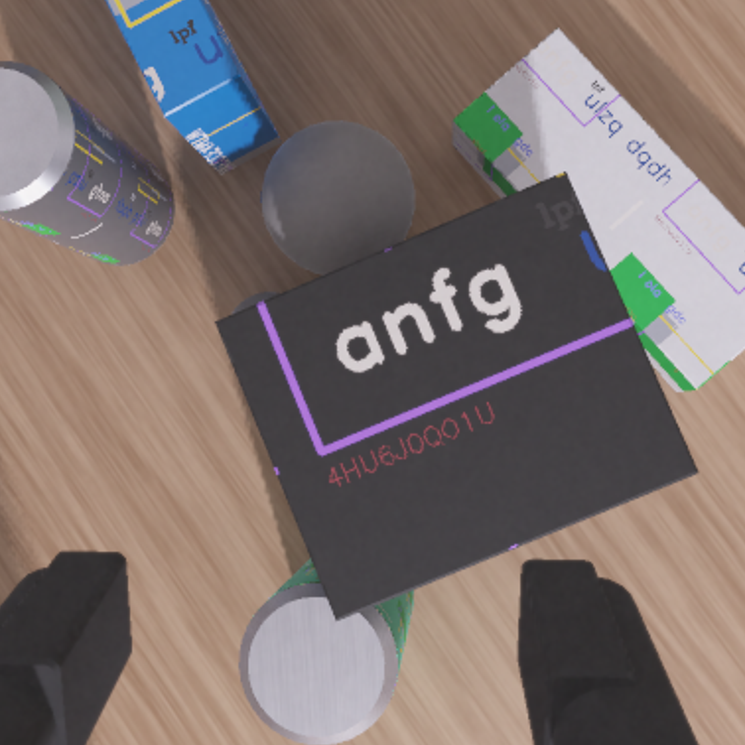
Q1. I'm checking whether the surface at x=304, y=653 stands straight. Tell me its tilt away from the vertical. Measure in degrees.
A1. 90

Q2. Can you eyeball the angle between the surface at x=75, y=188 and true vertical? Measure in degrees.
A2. 0

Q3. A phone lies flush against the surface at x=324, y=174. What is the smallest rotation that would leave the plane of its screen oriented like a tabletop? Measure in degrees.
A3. 7

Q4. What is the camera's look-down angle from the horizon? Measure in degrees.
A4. 85

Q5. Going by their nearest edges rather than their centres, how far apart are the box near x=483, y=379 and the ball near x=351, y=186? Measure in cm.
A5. 3.0

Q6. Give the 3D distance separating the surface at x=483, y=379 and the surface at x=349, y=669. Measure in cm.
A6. 13.6

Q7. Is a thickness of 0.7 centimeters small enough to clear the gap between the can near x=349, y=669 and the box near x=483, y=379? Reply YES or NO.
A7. YES

